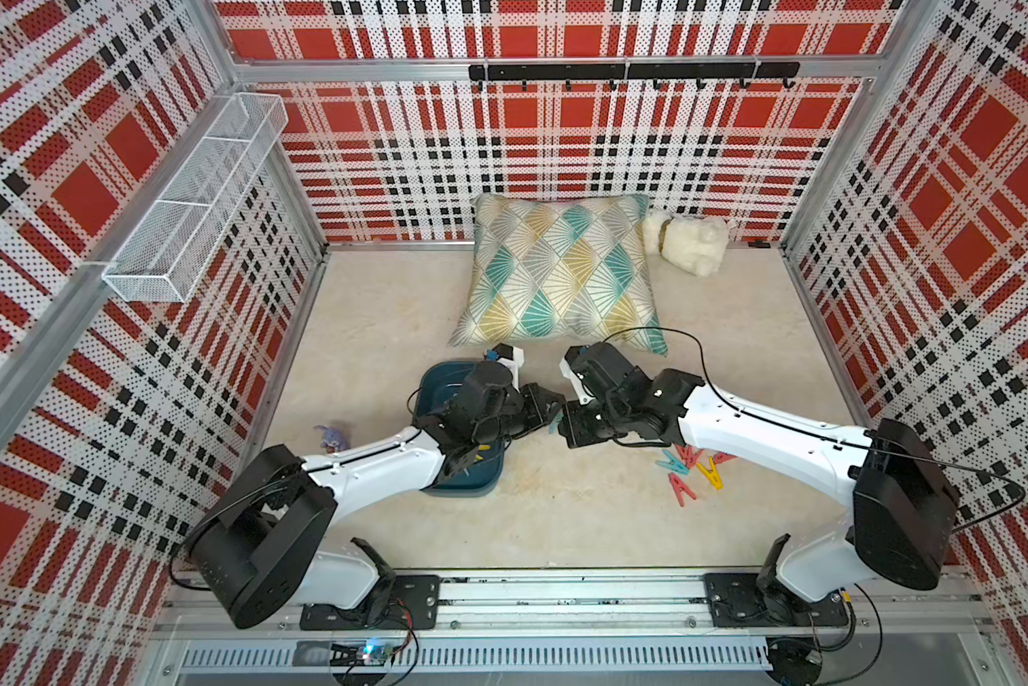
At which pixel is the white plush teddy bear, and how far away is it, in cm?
(687, 247), 112.5 cm
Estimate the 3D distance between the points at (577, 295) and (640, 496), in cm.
36.8
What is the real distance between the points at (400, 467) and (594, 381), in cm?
26.0
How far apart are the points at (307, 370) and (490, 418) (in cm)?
52.7
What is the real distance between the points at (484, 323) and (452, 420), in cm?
29.5
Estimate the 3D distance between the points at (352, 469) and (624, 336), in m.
0.576
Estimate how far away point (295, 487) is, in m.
0.473
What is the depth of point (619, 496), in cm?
85.5
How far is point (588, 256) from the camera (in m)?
0.986
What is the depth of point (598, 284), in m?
0.954
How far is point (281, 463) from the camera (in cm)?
46.1
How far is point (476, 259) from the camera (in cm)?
107.4
